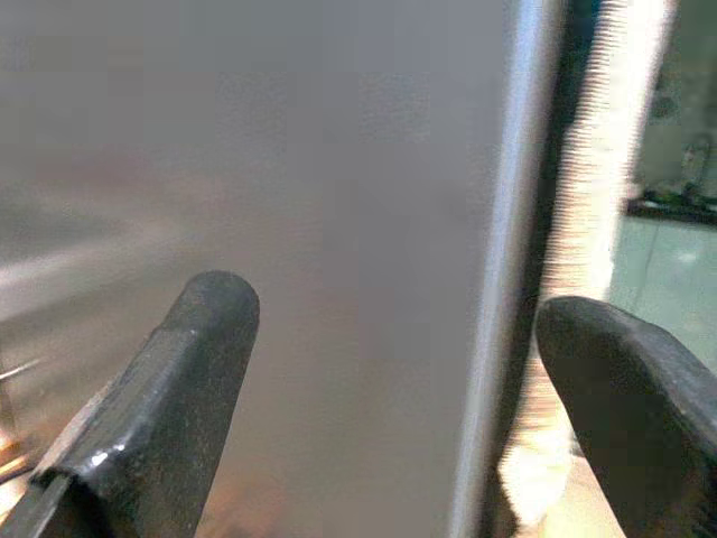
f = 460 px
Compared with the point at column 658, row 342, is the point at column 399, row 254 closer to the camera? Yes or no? no
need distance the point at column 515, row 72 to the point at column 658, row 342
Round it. about 14 centimetres
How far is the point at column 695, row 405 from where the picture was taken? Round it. about 6 centimetres
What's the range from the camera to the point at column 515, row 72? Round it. about 17 centimetres
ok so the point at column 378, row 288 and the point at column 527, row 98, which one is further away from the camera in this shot the point at column 378, row 288
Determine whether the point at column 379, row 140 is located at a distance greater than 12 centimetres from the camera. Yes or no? yes
